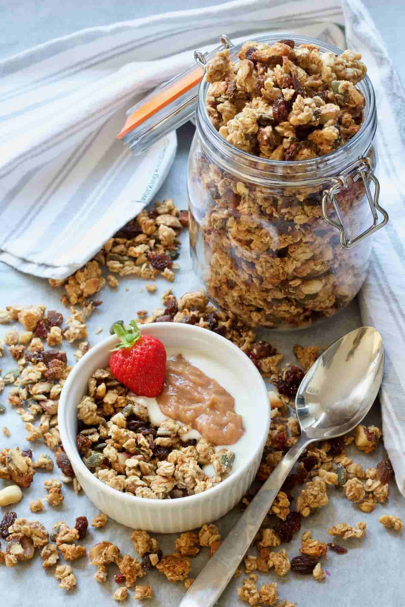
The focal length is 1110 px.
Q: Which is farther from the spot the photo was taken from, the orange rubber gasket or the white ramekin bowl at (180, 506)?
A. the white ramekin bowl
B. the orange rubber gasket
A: B
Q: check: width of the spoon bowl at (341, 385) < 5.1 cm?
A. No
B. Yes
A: B
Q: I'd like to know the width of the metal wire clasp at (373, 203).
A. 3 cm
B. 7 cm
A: A
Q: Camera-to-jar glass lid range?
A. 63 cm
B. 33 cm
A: A
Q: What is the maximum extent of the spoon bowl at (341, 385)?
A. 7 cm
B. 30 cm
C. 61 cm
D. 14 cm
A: A
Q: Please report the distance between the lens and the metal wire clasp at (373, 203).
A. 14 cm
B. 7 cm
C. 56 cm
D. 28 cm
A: C
